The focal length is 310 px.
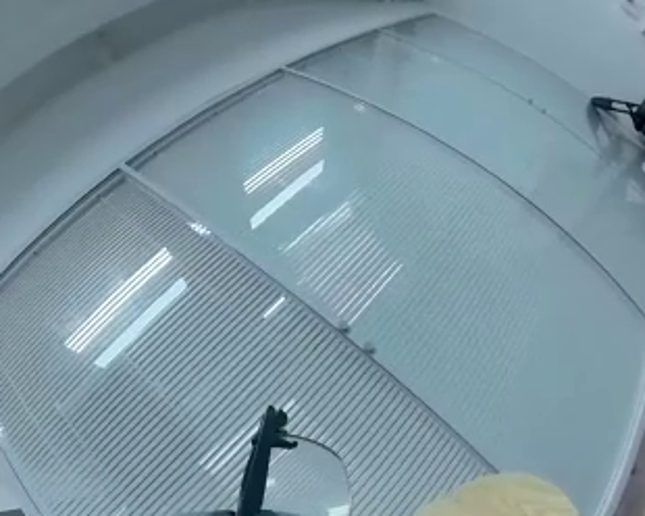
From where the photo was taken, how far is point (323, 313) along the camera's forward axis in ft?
3.272

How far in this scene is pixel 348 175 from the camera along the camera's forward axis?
1374 millimetres

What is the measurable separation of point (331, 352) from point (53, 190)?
1.522 m

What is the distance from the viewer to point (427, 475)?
2.519ft

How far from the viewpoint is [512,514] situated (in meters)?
0.406

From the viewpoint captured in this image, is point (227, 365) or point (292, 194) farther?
point (292, 194)

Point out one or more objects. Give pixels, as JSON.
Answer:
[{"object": "glasses", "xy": [261, 467]}]

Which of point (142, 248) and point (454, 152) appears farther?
point (454, 152)

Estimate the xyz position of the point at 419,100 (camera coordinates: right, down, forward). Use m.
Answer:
(0.551, -0.884, 1.812)

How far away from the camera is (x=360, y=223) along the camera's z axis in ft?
4.030

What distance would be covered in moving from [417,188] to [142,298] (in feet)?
3.831

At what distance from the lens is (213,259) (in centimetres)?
110.0

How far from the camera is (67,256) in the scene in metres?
1.072

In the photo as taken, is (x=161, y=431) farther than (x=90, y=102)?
No

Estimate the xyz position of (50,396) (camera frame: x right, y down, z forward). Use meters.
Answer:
(-0.932, 0.425, 0.747)

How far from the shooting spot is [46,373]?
79.1 centimetres

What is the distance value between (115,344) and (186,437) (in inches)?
16.73

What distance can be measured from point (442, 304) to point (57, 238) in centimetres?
158.6
